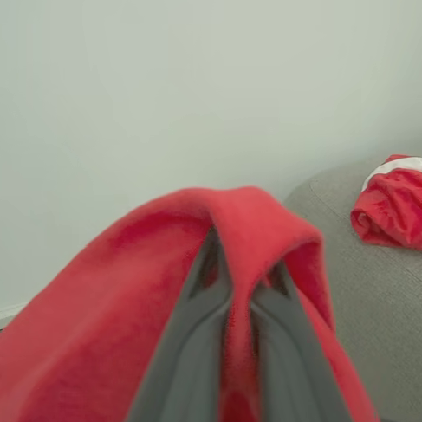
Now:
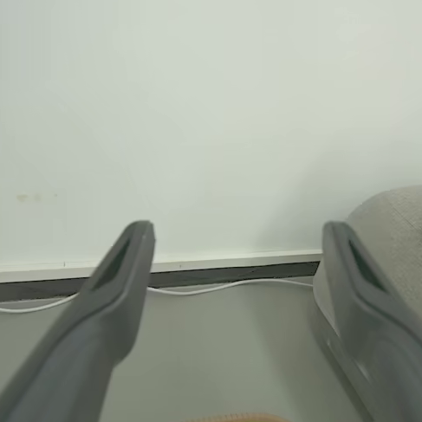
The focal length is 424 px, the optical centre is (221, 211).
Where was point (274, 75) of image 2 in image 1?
[175, 82]
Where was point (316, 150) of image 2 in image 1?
[237, 145]
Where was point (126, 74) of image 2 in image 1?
[11, 114]
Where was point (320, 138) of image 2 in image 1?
[238, 133]
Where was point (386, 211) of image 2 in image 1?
[311, 203]
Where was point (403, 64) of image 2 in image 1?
[307, 45]
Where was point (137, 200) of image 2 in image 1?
[60, 235]
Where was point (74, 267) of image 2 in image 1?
[9, 314]
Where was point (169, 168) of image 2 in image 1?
[86, 197]
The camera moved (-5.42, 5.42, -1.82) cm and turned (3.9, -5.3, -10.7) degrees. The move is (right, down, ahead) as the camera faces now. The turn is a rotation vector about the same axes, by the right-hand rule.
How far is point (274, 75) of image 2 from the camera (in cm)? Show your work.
In image 1: (175, 82)
Lens distortion: small
With the camera's turn undone = (175, 82) rotated by (-3.9, 5.3, 10.7) degrees = (236, 111)
Disparity in x = 236 − 274 = -38 px
Pixels from centre = 236 − 221 = 15 px
Depth = (focal length × move right − pixels from centre × move ahead) / disparity = (424 × (-5.42) − 15 × (-1.82)) / (-38) = (-2298.08 − (-27.3)) / (-38) = -2270.78 / (-38) = 59.8 cm
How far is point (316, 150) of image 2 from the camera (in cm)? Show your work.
In image 1: (237, 145)
Lens distortion: small
With the camera's turn undone = (237, 145) rotated by (-3.9, 5.3, 10.7) degrees = (285, 181)
Disparity in x = 285 − 316 = -31 px
Pixels from centre = 285 − 221 = 64 px
Depth = (focal length × move right − pixels from centre × move ahead) / disparity = (424 × (-5.42) − 64 × (-1.82)) / (-31) = (-2298.08 − (-116.48)) / (-31) = -2181.6 / (-31) = 70.4 cm
